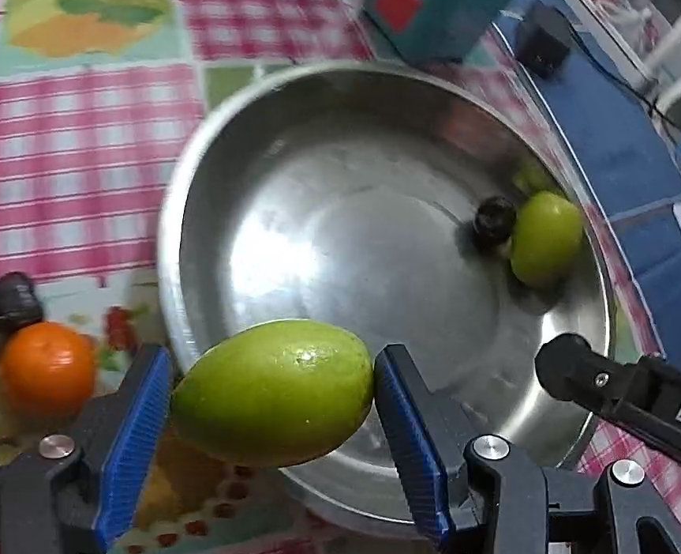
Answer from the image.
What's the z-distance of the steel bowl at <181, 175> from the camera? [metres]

Around 0.184m

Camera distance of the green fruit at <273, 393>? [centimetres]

Around 10.4cm

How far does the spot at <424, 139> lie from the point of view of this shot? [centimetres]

Around 27.1cm

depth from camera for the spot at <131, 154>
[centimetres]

Around 21.4cm

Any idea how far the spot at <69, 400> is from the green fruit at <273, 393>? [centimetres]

Around 9.0cm

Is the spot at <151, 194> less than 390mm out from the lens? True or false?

True

